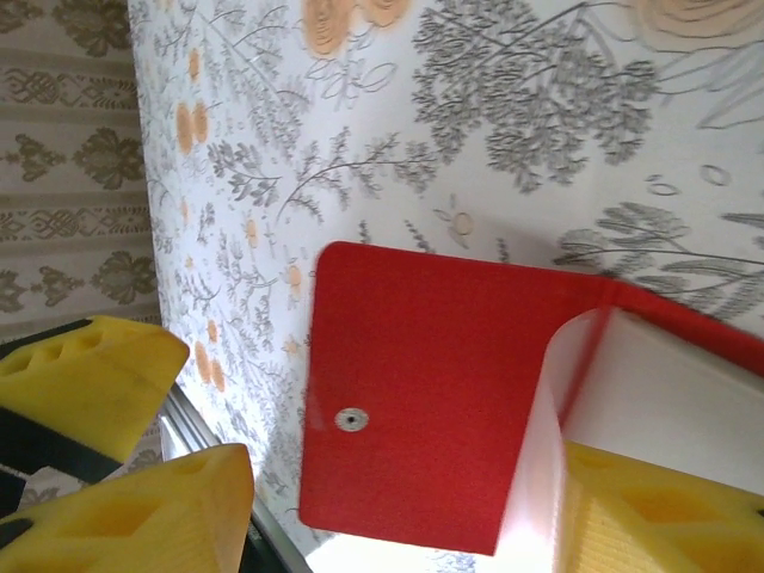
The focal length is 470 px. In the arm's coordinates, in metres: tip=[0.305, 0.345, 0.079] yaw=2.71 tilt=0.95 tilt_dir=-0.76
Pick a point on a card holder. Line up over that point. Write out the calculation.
Card holder: at (442, 382)
Where the gripper would land: (543, 397)
Error right in the image ≈ -0.019 m
Error up in the image ≈ 0.003 m
Image right, in the arm's axes = (cos(yaw), sin(yaw)) = (cos(2.71), sin(2.71)) = (-0.908, 0.418)
Image up, in the arm's axes = (-sin(yaw), cos(yaw)) = (-0.418, -0.908)
Move = error right × image right + error up × image up = -0.019 × (-0.908, 0.418) + 0.003 × (-0.418, -0.908) = (0.016, -0.011) m
New position = tip + move = (0.305, 0.345) + (0.016, -0.011) = (0.321, 0.334) m
Length of the move = √(0.016² + (-0.011)²) = 0.019 m
Lined up before the move (within 0.02 m)? 0.019 < 0.02, so yes
